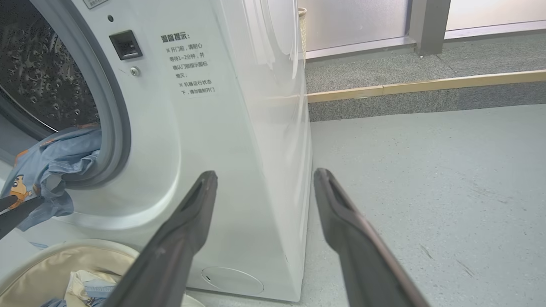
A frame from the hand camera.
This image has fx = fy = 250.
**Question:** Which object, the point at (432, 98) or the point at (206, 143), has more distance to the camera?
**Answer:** the point at (432, 98)

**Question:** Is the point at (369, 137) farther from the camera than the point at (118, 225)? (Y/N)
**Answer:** Y

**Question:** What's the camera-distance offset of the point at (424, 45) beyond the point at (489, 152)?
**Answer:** approx. 28.7 cm

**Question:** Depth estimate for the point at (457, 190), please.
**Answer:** approx. 61.9 cm

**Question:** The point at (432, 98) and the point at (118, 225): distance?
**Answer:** approx. 98.8 cm

